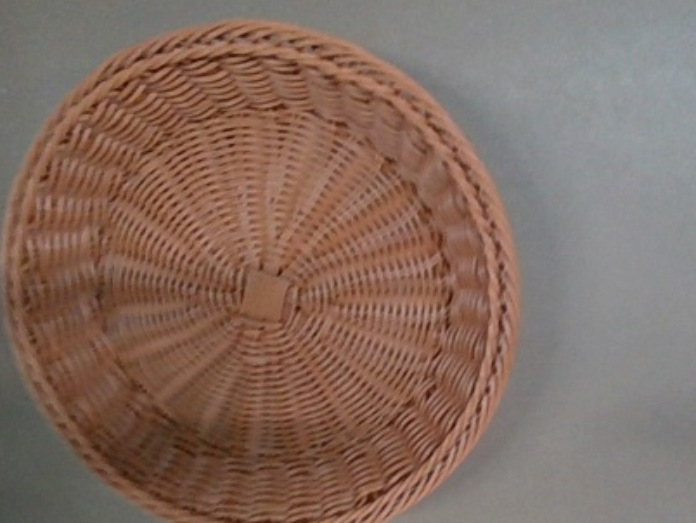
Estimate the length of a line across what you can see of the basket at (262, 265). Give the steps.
Actual size: about 28.6 cm
Edge pixels: (4, 283), (516, 283)
Size in the image = 516 - 4 = 512 px
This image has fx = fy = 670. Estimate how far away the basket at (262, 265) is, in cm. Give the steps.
Depth = focal length * actual size / size in the image = 670 * 28.6 / 512 = 37.4 cm
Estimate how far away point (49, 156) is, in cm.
35.6
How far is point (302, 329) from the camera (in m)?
0.415
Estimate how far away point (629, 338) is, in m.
0.419
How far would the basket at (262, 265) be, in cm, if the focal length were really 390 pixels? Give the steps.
Depth = focal length * actual size / size in the image = 390 * 28.6 / 512 = 21.8 cm
